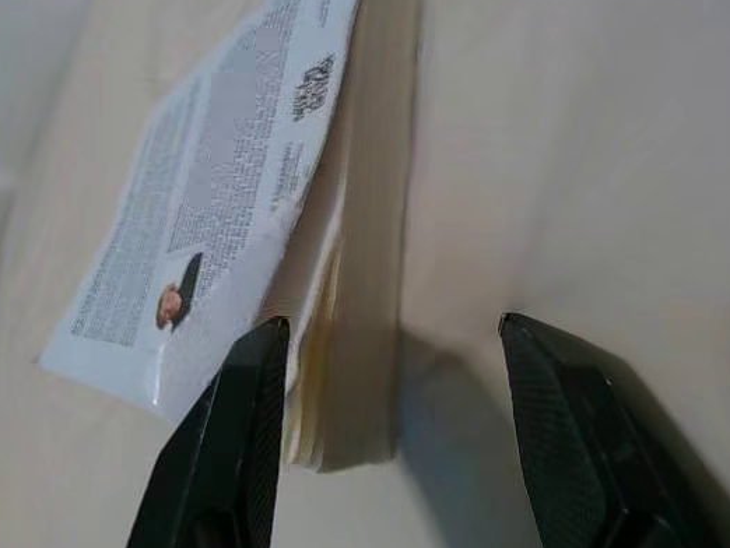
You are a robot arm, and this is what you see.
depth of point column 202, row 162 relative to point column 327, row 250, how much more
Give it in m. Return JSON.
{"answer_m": 0.071}
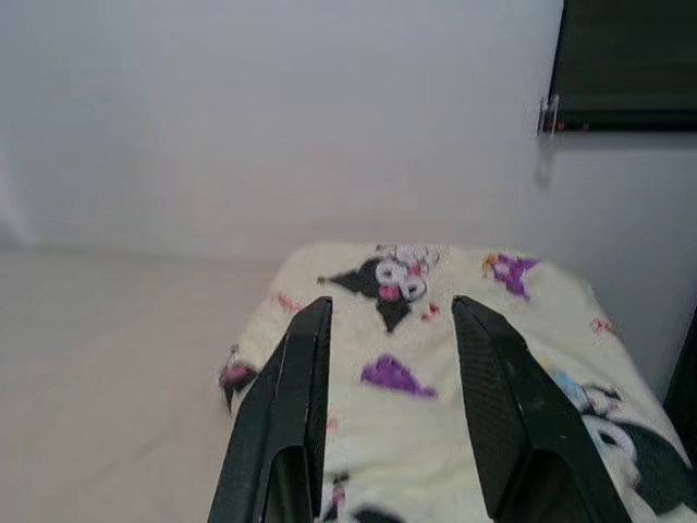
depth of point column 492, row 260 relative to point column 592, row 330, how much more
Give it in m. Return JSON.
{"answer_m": 0.163}
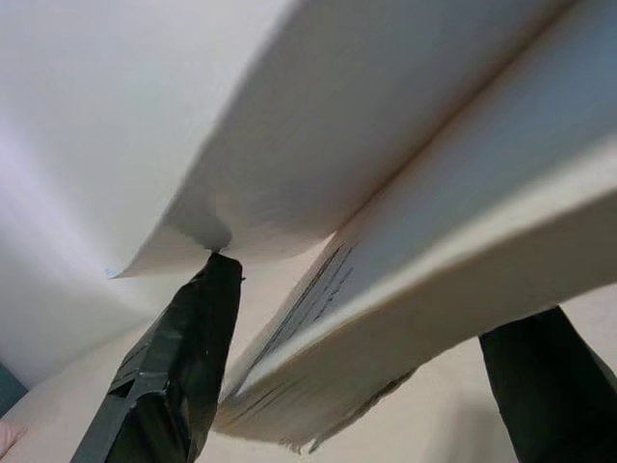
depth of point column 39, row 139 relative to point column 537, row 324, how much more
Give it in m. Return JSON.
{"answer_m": 0.789}
